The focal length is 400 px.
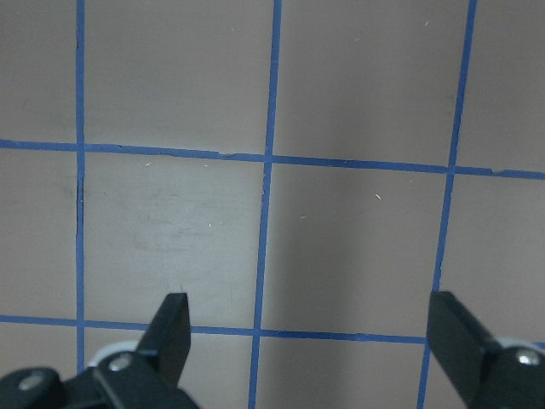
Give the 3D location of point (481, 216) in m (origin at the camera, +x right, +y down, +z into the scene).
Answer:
(0.269, 0.018, 0.529)

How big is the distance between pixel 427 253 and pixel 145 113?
1.350ft

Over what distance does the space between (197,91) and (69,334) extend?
14.58 inches

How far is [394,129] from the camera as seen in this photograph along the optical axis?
510mm

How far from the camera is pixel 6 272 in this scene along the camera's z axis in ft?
1.73

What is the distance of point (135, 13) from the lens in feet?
1.59

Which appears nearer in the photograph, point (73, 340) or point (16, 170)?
point (16, 170)

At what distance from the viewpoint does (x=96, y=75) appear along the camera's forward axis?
49.4 centimetres

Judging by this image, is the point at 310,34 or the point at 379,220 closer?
the point at 310,34

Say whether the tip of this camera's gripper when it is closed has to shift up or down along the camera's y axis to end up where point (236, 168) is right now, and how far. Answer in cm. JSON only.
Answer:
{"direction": "up", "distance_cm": 8.4}

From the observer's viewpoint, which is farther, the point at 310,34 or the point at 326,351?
the point at 326,351

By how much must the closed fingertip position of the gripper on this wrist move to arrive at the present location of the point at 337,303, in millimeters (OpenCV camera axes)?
(68, 98, 383)

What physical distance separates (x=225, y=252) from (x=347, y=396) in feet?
0.88

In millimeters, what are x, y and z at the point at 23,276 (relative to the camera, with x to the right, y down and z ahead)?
(-341, 98, 528)

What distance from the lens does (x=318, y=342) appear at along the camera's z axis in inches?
21.63

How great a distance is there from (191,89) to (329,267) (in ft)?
0.96

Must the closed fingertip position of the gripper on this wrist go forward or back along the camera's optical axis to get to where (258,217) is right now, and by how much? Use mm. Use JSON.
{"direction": "forward", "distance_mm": 364}

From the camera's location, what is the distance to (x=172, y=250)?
0.53 m

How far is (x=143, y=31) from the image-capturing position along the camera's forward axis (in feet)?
1.60

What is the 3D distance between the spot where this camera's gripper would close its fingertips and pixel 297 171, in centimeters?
36.5

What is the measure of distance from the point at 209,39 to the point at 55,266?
1.168 feet

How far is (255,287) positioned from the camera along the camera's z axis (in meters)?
0.54

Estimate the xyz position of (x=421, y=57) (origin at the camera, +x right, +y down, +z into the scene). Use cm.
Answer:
(17.7, -18.2, 49.9)

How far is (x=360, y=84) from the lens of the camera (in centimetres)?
50.2

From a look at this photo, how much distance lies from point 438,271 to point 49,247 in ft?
1.71
